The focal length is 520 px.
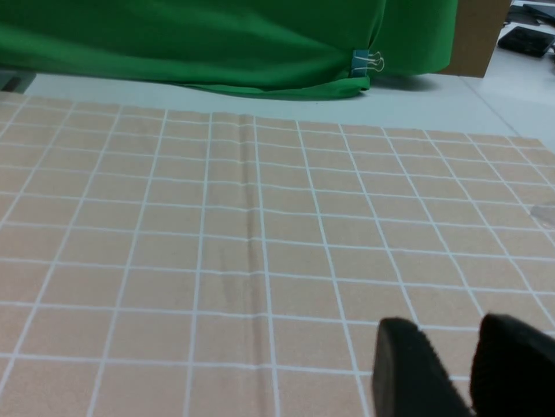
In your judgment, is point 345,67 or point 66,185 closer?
point 66,185

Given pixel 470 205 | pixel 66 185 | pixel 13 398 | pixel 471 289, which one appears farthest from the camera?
pixel 470 205

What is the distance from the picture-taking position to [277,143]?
0.49 m

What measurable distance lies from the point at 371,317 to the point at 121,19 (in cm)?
42.1

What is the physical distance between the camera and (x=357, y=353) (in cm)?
29.6

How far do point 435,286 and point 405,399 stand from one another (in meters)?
0.29

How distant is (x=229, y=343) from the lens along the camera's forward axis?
11.49 inches

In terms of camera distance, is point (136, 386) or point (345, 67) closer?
point (136, 386)

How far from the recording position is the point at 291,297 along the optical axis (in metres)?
0.33

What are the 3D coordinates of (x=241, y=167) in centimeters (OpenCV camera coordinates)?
(-3.1, -3.5, 45.3)

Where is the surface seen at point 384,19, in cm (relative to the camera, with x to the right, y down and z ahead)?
(11.8, -20.9, 59.1)

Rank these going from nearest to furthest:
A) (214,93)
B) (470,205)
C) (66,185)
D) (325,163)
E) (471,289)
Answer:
(471,289) → (66,185) → (470,205) → (325,163) → (214,93)

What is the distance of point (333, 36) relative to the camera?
22.92 inches

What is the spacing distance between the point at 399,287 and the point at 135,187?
0.21 m

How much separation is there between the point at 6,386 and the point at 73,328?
4.5 centimetres

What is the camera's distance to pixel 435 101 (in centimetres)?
61.8

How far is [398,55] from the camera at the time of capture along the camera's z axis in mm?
616

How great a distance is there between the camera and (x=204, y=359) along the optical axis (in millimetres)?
281

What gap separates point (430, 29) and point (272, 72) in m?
0.18

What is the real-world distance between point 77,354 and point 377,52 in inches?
18.59

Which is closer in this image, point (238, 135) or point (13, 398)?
point (13, 398)

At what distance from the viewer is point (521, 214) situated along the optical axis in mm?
435

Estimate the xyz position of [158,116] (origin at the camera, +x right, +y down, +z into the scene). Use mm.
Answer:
(-118, -91, 517)
